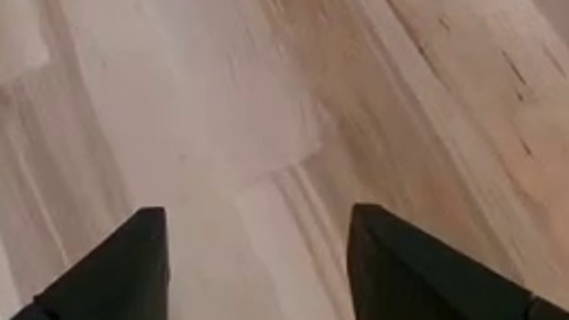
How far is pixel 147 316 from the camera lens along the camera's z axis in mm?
83

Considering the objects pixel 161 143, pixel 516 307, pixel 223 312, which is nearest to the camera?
pixel 516 307

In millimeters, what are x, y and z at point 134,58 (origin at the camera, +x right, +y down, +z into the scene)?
(-62, -42, 290)

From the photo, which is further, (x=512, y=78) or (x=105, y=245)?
(x=512, y=78)

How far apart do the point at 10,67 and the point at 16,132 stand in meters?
0.031

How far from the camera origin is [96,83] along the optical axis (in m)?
0.288

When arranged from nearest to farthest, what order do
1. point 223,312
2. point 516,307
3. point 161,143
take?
point 516,307 → point 223,312 → point 161,143

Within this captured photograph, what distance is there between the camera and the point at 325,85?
0.912 ft

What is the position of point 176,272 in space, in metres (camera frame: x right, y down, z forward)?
(-0.039, 0.040, 0.262)

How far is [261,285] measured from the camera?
0.258 metres

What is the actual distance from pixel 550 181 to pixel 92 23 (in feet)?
0.615

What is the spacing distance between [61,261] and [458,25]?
0.175 metres

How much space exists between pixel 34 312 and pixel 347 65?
220 millimetres

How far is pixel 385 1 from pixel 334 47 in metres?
0.028

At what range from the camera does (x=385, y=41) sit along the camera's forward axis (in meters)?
0.281

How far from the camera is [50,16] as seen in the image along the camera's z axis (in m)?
0.300

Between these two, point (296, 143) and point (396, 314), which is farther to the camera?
point (296, 143)

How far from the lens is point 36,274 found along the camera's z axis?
0.267 meters

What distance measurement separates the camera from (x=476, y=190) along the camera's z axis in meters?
0.260

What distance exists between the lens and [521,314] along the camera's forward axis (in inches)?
2.95

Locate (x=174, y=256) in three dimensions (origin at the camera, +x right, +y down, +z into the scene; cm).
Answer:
(-4.1, 3.5, 26.4)

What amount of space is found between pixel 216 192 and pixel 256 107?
0.036m
